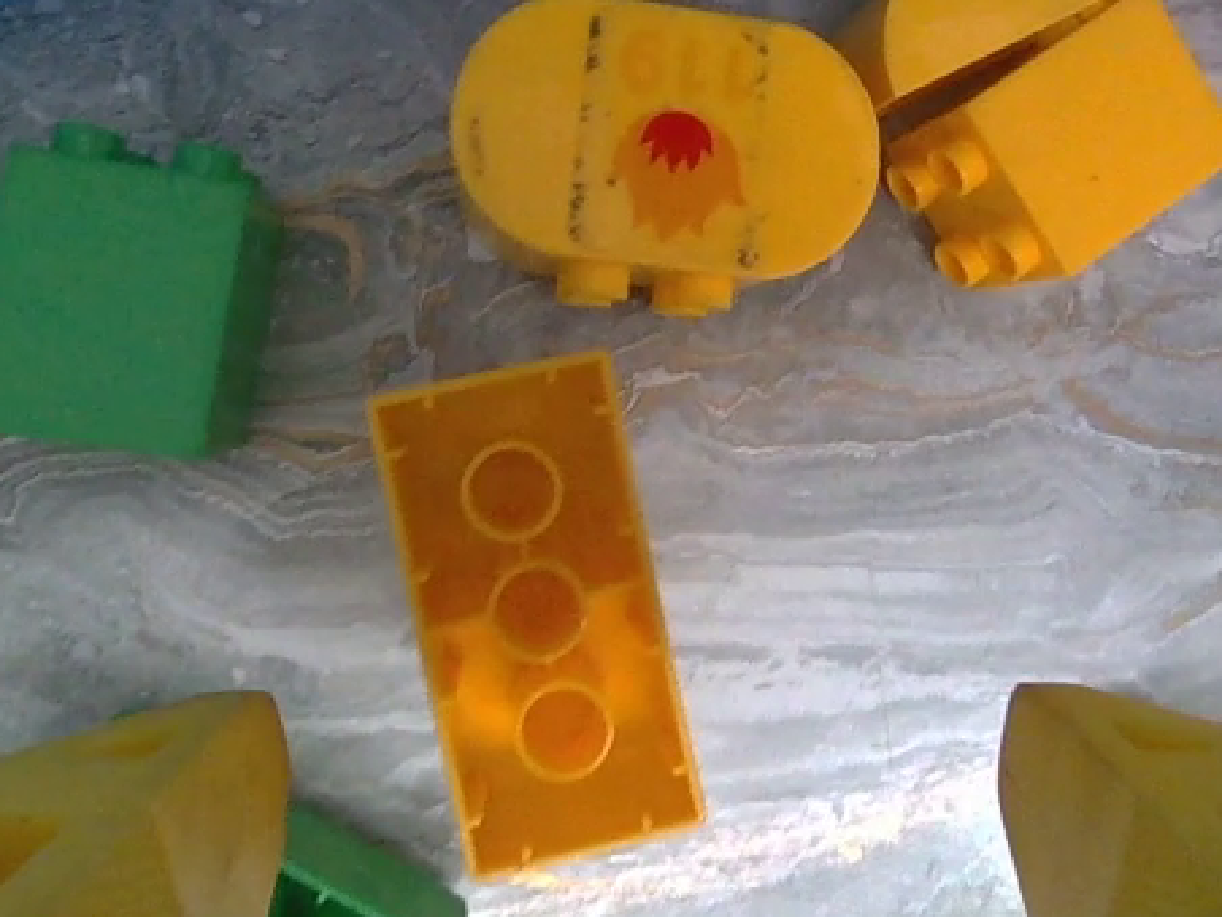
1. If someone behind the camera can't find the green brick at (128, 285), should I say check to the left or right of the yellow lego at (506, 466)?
Left.
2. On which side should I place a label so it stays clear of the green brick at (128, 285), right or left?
Right.
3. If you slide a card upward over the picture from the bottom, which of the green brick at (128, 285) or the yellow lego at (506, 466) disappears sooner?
The yellow lego.
